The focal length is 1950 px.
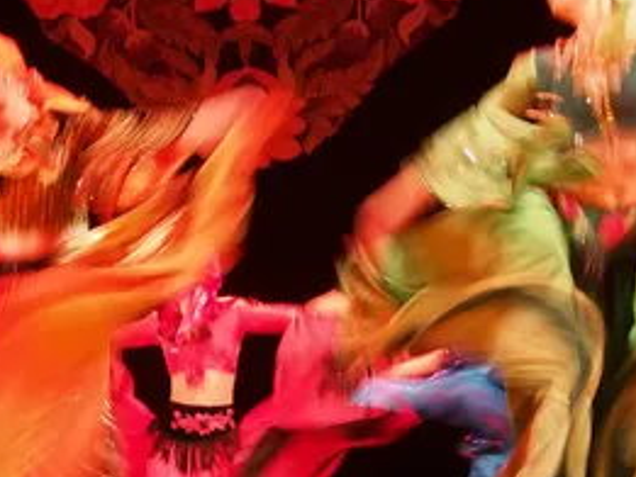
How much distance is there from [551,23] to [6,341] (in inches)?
87.1

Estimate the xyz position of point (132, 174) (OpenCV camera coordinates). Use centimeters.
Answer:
(-42, -15, 444)

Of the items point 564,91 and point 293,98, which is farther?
point 293,98

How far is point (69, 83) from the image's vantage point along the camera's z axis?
6046mm

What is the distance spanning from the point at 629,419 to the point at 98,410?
3.86 ft

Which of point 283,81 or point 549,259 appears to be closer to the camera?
point 549,259

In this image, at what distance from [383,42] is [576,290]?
1.61m

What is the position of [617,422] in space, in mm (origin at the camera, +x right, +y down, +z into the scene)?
(662, 407, 4344)

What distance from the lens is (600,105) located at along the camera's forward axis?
4.51 metres

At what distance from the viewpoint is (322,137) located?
19.1 ft

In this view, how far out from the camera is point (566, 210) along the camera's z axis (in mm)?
4510

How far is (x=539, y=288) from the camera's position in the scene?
4.42 meters

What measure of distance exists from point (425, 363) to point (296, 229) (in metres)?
1.02

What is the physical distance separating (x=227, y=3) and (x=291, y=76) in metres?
0.31

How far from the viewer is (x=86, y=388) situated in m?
4.32

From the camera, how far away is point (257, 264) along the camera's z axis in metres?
5.88

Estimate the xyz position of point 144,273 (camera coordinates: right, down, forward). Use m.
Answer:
(-0.38, 0.08, 4.32)

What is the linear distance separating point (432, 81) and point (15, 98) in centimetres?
174

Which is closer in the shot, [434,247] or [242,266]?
[434,247]

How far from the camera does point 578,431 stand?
4.31m

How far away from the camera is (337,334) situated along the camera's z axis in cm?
522
